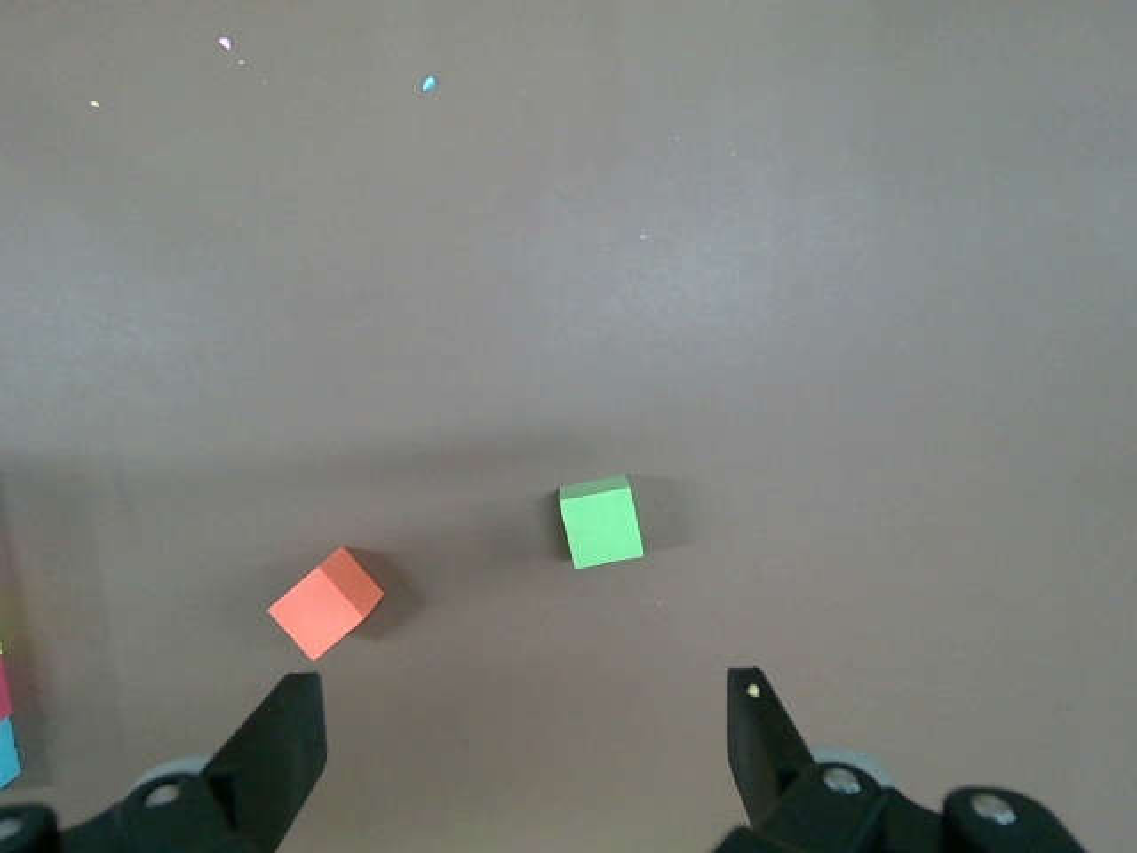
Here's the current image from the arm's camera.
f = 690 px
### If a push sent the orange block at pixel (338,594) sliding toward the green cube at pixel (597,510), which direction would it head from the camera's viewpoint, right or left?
Right.

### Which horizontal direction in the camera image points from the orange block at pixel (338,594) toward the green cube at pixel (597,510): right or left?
Right.

